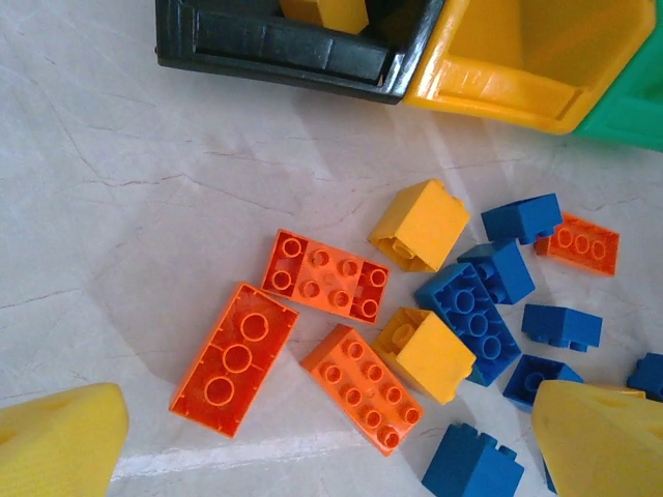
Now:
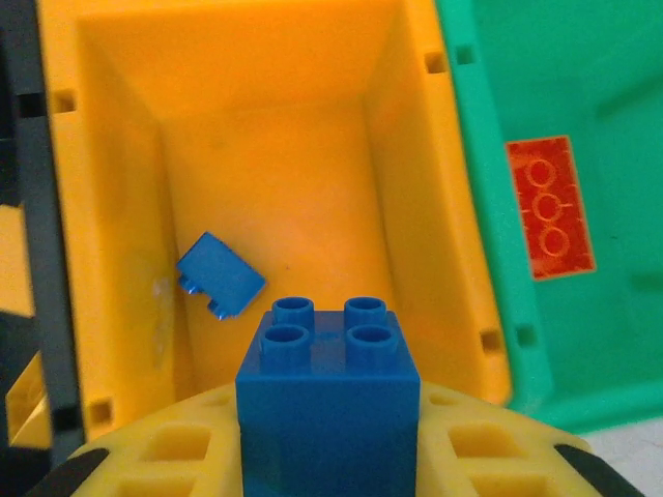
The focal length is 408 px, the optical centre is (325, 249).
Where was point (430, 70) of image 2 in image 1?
out of view
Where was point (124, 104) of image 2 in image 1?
out of view
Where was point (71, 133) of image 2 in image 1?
out of view
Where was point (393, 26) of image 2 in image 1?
out of view
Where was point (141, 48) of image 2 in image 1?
out of view
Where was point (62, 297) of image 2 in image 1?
out of view
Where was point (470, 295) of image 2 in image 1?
out of view
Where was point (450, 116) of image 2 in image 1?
out of view
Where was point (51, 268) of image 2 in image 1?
out of view
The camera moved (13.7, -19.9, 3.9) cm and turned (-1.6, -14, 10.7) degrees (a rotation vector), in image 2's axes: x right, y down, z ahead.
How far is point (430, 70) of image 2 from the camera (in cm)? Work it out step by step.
Match in image 1: out of view, so can't triangulate
Depth ≈ 13.3 cm
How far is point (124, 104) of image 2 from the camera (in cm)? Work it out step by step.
Match in image 1: out of view, so can't triangulate
Depth ≈ 14.6 cm
